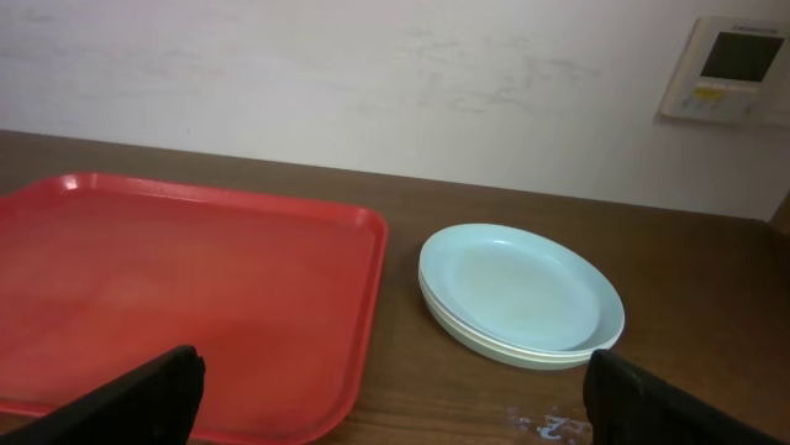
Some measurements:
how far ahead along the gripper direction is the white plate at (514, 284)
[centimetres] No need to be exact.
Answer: 27 centimetres
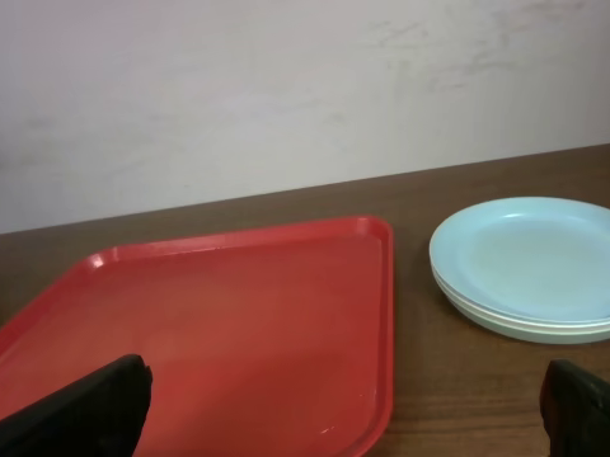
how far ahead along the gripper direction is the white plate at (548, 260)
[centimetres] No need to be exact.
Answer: 26 centimetres
